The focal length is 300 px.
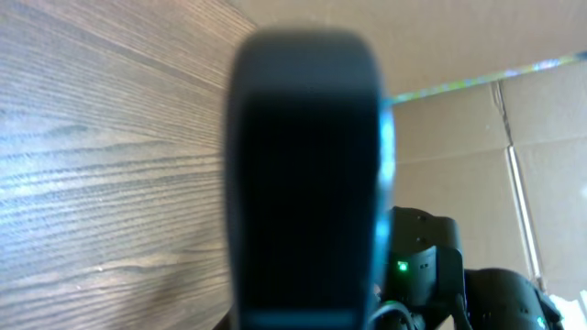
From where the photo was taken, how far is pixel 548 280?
2.691 feet

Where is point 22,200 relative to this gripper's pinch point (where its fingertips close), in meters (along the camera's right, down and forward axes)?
(-0.194, -0.009, 0.117)

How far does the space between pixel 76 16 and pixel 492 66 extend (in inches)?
37.59

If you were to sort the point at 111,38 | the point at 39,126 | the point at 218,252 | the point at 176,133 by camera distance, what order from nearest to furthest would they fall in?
the point at 39,126 < the point at 111,38 < the point at 176,133 < the point at 218,252

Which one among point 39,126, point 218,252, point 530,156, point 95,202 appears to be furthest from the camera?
point 530,156

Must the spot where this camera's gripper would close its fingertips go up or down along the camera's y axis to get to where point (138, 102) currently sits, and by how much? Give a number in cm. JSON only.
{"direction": "up", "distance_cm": 10.0}

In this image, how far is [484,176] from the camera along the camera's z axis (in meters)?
0.91

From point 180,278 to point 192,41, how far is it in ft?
0.97

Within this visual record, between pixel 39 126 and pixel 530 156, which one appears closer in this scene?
pixel 39 126

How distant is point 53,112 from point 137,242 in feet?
0.43

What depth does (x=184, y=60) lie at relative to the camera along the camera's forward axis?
0.38m

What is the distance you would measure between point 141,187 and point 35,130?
97mm

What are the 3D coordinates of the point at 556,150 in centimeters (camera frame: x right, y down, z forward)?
(73.9, -4.2, 83.1)

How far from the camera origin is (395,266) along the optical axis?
226 millimetres

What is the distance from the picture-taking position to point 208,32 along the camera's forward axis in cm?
42.7

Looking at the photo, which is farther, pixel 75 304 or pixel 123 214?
pixel 123 214

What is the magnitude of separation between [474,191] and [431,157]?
0.538 feet

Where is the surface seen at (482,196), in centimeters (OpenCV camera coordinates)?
(57.9, 9.5, 90.8)

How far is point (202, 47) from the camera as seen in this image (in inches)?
16.13

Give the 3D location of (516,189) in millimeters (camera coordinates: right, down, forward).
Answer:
(655, 69, 868)

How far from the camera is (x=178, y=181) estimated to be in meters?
0.34

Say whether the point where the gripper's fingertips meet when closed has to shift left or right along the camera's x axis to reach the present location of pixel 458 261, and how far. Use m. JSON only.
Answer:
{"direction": "right", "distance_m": 0.126}

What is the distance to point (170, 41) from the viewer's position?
360 mm

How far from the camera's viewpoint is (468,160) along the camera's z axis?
0.93 metres

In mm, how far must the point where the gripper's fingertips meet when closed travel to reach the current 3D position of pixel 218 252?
302

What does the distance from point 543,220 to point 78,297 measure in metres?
1.06

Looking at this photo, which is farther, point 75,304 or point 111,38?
point 111,38
